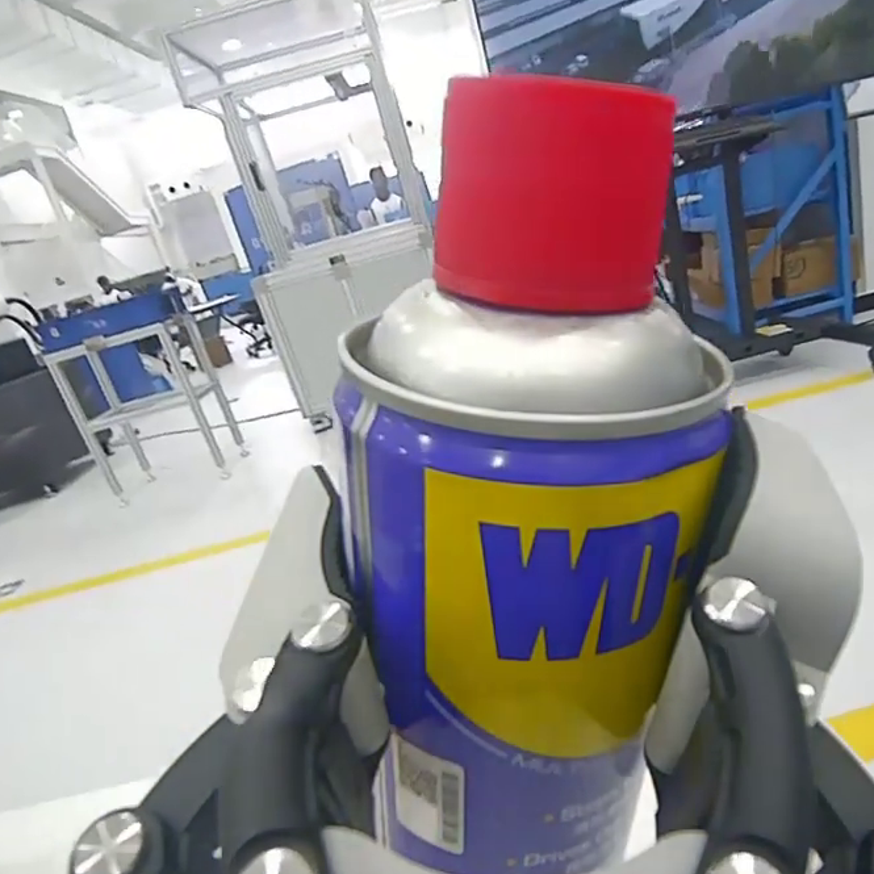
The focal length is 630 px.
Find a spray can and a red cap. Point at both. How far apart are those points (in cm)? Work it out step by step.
Spray can: pixel (532, 418), depth ≈ 7.5 cm
Red cap: pixel (555, 172), depth ≈ 7.5 cm
Difference in the image plane ≈ 3.0 cm
Depth difference = 7.5 - 7.5 = 0.0 cm
Total distance = √(difference in the image plane² + depth difference²) = √(3.0² + 0.0²) = 3.0 cm
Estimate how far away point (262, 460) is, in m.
3.356
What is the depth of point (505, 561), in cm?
8.0
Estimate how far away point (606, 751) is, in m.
0.097
